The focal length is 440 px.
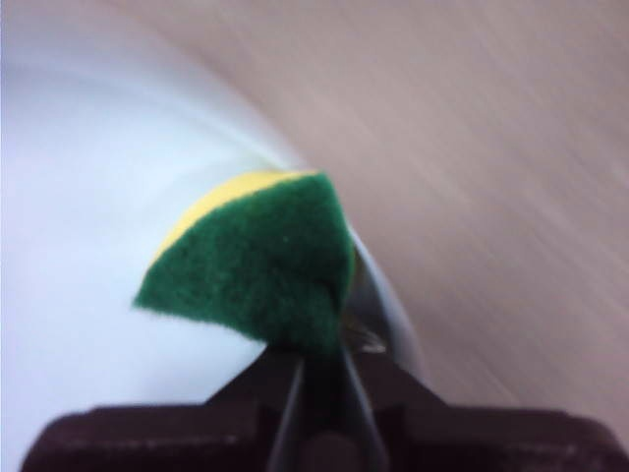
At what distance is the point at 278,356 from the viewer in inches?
3.91

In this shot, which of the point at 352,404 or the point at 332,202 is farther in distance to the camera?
the point at 332,202

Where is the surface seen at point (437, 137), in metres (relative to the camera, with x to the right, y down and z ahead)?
(0.090, -0.076, 0.344)

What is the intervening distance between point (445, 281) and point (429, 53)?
197mm

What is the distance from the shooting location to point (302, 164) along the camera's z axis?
31.8 centimetres

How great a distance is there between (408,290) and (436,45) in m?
0.22

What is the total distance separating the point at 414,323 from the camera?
28.7cm

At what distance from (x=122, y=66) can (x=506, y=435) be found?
1.134ft

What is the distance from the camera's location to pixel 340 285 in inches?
4.53

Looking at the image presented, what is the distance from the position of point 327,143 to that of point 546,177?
173 mm

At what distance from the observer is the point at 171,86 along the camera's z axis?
32.3cm

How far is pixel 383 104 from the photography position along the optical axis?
1.139ft

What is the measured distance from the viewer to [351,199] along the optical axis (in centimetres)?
31.4

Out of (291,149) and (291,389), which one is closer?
(291,389)

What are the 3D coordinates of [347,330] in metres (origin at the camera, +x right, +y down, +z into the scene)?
(0.006, 0.025, 0.114)

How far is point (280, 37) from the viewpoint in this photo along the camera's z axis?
13.86 inches

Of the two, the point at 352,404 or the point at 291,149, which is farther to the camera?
the point at 291,149
